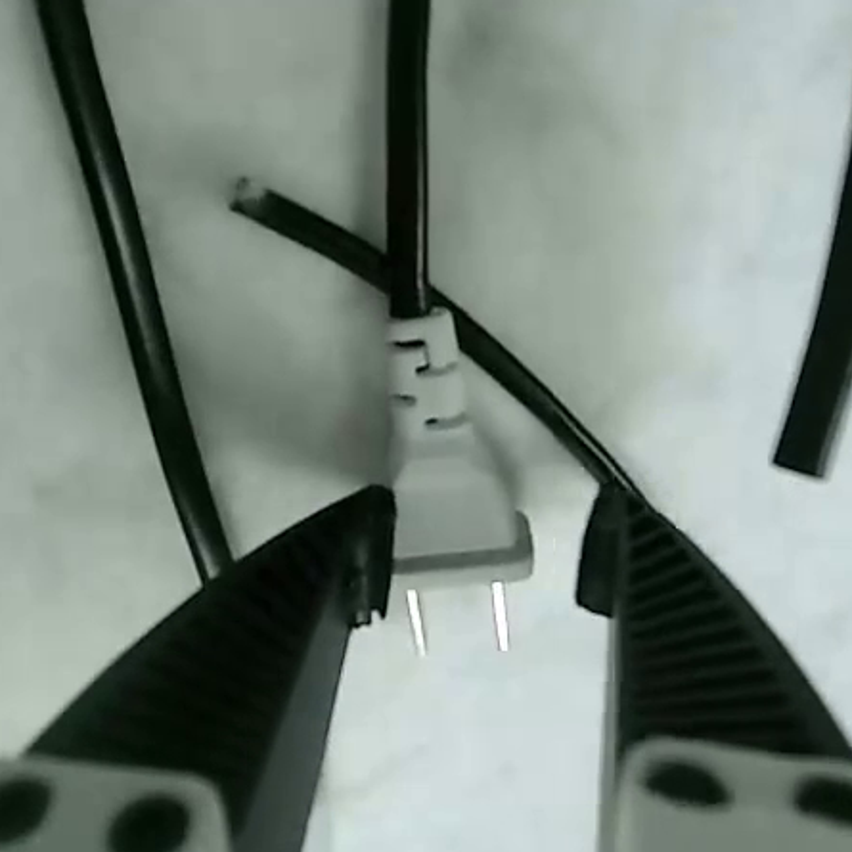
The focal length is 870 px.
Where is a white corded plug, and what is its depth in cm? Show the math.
Position in the image: (462, 531)
Edges: (393, 482), (502, 480)
Apparent size = sqrt((502 - 393)^2 + (482 - 480)^2) = 109 px
True size ≈ 1.5 cm
Distance from the camera = focal length * true size / apparent size = 870 * 1.5 / 109 = 12.0 cm
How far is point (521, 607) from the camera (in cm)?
13.7
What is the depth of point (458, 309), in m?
0.116
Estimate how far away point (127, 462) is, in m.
0.118
